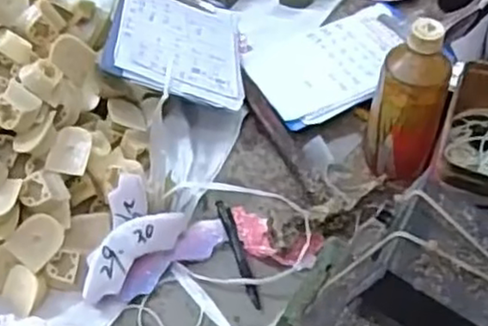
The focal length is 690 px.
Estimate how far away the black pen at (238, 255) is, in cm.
69.9
